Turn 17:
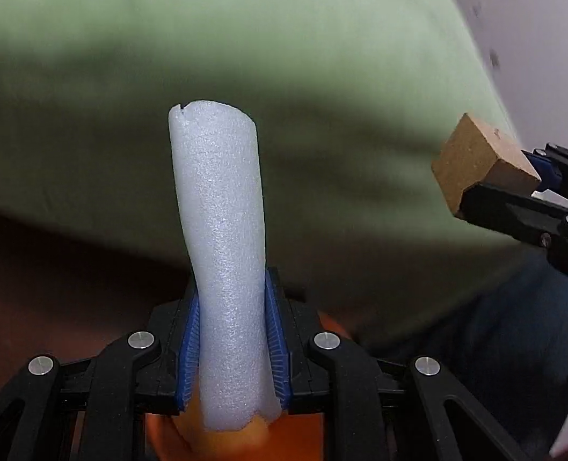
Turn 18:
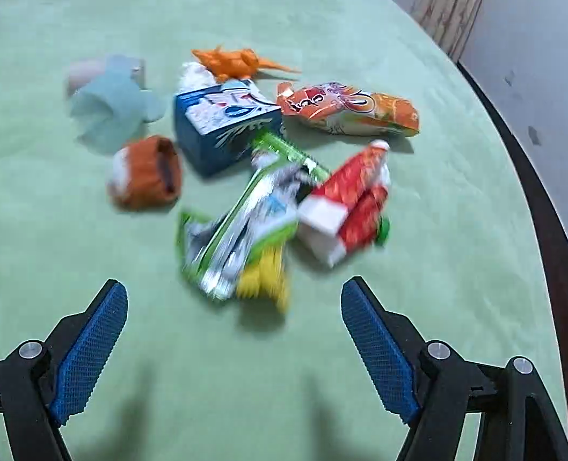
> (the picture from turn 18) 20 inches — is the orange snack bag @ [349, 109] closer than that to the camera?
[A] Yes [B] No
A
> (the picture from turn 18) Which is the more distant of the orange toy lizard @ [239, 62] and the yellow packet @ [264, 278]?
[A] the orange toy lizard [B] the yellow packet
A
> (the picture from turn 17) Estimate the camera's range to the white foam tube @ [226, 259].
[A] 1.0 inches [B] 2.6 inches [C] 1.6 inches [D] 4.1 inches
D
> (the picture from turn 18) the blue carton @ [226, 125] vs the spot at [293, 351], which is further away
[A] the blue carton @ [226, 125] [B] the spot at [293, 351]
A
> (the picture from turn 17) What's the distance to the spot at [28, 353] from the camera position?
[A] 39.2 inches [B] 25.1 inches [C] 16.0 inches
C
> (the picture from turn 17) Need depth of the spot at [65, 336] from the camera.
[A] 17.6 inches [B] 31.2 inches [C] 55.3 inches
A
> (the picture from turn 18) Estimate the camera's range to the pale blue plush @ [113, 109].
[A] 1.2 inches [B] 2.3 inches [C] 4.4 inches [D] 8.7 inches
D
